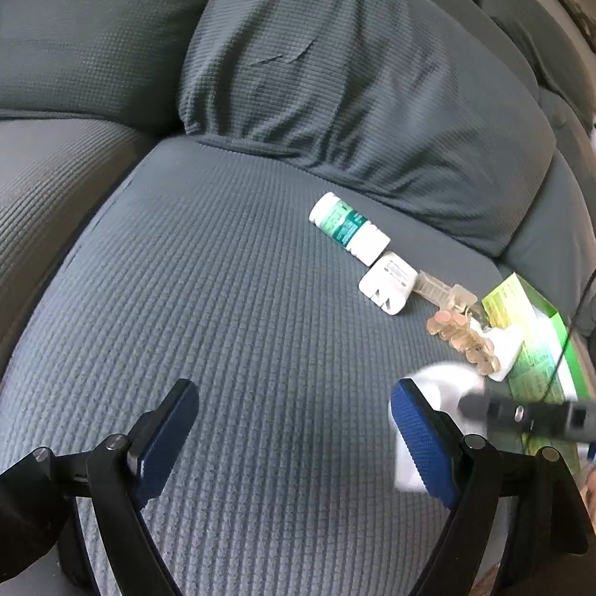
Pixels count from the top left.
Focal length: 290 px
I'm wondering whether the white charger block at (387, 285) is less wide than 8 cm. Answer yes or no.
yes
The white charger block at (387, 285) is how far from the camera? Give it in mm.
259 mm
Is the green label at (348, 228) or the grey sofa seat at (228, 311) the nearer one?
the grey sofa seat
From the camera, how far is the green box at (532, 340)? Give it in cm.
27.1 cm
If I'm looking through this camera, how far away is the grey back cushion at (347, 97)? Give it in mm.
310 mm
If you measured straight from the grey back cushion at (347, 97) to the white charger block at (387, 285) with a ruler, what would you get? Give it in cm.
25.7 cm
